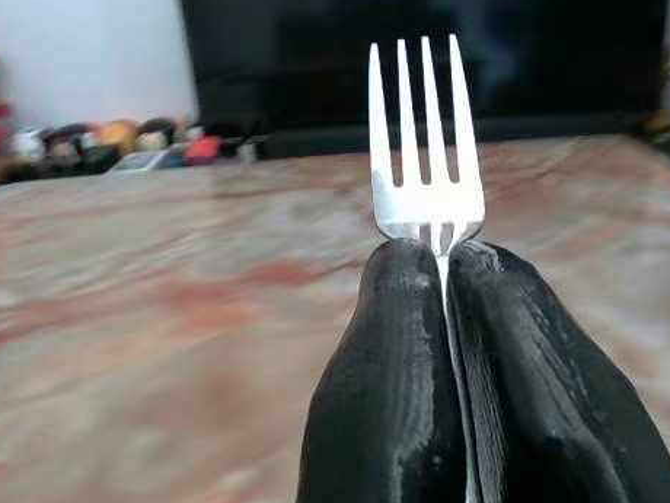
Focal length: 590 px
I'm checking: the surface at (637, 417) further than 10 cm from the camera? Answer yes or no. No.
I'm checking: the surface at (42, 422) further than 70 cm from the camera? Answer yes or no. No.
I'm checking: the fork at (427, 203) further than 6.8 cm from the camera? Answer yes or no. Yes.
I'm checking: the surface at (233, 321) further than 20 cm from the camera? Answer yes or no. Yes.
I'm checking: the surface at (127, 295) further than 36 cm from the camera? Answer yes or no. Yes.
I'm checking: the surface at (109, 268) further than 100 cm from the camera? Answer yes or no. No.
